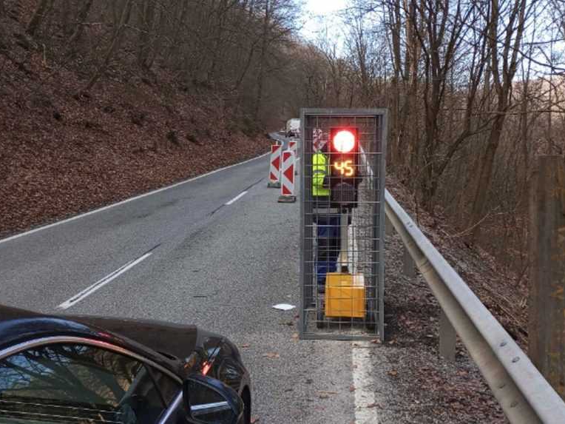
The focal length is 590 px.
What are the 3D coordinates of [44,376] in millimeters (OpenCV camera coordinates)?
(-790, 546, 1983)

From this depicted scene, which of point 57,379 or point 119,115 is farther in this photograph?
point 119,115

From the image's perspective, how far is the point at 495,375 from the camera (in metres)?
3.19

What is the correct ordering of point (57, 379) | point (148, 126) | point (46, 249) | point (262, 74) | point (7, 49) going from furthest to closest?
1. point (262, 74)
2. point (148, 126)
3. point (7, 49)
4. point (46, 249)
5. point (57, 379)

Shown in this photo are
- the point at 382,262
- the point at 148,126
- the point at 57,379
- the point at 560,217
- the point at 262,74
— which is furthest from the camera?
the point at 262,74

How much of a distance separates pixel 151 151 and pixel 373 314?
19.6 m

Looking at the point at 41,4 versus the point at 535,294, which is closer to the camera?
the point at 535,294

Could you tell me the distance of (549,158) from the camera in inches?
112

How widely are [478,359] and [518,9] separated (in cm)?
1175

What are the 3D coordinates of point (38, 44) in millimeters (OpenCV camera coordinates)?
(-9937, -6848, 24329)

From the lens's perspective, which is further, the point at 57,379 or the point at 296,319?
the point at 296,319

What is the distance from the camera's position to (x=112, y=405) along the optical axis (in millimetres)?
2197

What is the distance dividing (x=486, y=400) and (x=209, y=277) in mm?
4553

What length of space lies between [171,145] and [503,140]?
1508cm

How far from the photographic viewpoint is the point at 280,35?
46943 mm

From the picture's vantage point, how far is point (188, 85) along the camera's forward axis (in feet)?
133

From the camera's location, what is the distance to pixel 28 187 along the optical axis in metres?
14.7

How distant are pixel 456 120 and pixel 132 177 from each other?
12.0 m

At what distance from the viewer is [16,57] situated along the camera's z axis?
21968 millimetres

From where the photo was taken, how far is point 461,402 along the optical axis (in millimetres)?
4281

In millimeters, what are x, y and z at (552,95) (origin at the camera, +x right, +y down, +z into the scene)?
(5821, -2523, 12741)

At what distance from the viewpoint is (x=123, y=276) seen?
26.9 ft

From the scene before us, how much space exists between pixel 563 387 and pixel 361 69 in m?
28.1
